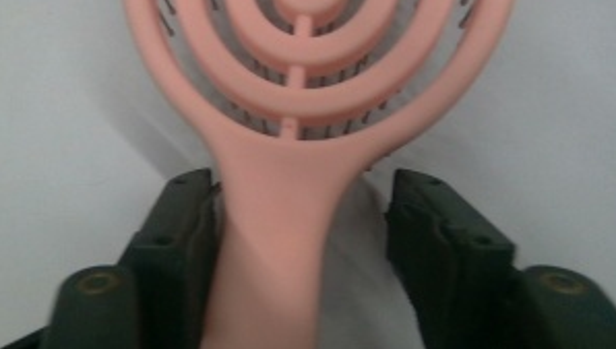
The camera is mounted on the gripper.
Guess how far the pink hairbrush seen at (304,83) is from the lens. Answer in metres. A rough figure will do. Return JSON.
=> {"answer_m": 0.08}
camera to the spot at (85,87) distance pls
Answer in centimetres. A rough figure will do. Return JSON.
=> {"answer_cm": 11}
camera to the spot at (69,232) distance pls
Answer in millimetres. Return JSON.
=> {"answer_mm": 104}
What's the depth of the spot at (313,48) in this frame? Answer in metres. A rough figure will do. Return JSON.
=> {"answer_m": 0.07}
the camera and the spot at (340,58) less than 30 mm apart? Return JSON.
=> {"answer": false}
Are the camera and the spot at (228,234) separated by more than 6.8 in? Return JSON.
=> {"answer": false}
